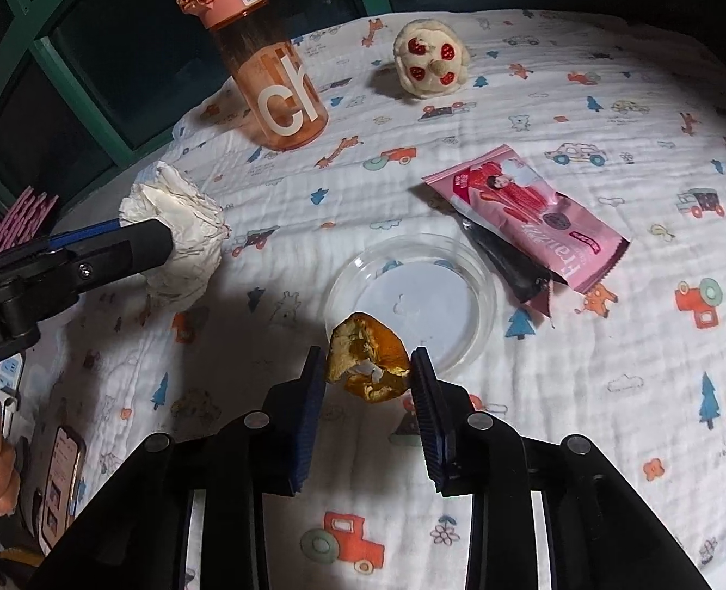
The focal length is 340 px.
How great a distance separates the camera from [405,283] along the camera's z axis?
0.672ft

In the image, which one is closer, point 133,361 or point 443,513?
point 443,513

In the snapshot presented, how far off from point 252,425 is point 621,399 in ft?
0.547

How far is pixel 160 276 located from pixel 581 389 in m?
0.206

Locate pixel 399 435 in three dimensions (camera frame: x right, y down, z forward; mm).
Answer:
(18, 72, 159)

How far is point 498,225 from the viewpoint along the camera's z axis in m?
0.177

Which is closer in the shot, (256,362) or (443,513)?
(443,513)

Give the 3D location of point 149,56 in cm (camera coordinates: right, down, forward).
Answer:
(-40.2, -43.1, 40.8)

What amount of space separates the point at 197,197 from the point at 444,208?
0.162m

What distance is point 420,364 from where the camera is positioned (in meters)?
0.109

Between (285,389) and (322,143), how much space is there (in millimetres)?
291

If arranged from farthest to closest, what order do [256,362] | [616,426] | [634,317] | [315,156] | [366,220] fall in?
[315,156], [366,220], [256,362], [634,317], [616,426]

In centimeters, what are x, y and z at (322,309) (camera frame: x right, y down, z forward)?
(-2.6, 1.0, 21.4)

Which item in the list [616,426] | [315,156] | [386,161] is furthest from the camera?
[315,156]

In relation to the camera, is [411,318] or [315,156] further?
[315,156]

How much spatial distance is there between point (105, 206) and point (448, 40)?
0.671 m

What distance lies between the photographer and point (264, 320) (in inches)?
8.85

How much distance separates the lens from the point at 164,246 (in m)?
0.114

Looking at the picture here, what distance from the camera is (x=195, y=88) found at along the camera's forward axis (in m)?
0.484

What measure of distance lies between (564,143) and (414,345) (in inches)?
8.13

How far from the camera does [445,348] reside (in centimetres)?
17.6

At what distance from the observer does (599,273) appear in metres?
0.150

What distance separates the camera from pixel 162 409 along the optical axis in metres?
0.215
